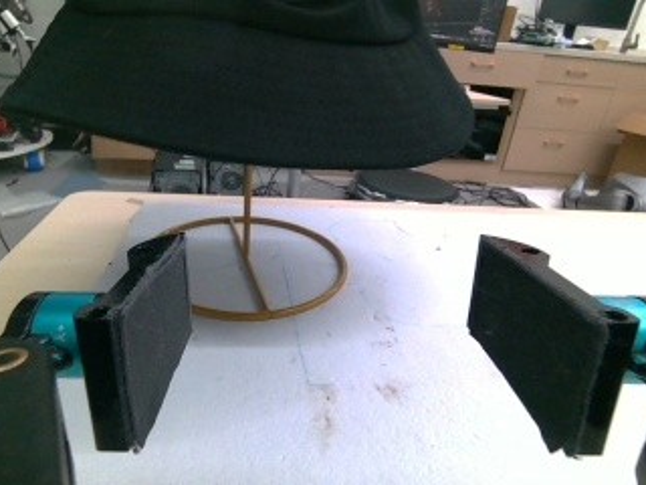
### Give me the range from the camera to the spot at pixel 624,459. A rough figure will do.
21 cm.

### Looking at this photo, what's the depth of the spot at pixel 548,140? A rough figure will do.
294 cm.

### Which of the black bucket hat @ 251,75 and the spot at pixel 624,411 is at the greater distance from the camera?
The spot at pixel 624,411.

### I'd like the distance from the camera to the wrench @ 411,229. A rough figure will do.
I can't spot any wrench.

